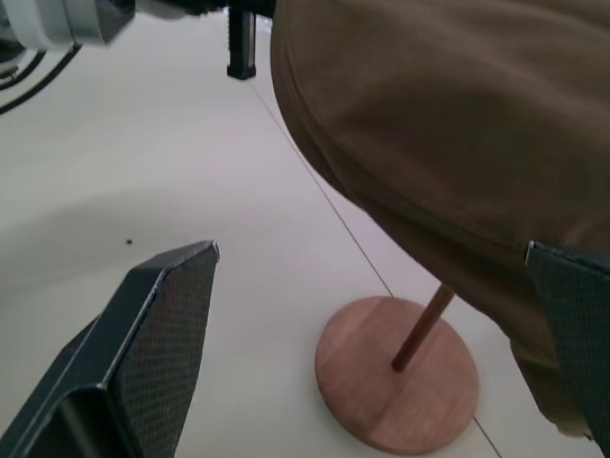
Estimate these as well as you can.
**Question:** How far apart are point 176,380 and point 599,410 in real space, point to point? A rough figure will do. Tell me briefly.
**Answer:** Straight-line distance, point 176,380 to point 599,410: 7 centimetres.

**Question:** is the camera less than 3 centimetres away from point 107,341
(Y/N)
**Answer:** N

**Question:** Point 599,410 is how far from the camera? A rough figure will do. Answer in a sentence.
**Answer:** From where the picture was taken, point 599,410 is about 8 centimetres away.

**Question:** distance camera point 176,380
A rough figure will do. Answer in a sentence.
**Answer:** Point 176,380 lies at roughly 8 centimetres from the camera.

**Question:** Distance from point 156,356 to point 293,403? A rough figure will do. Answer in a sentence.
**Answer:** The real-world distance between point 293,403 and point 156,356 is approximately 31 centimetres.

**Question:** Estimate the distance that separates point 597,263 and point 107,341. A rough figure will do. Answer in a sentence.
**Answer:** The vector from point 597,263 to point 107,341 has a length of 8 centimetres.

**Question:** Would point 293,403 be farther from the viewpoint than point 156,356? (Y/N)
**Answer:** Y

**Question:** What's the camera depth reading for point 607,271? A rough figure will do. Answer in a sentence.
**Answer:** The distance from the camera to point 607,271 is 8 centimetres.

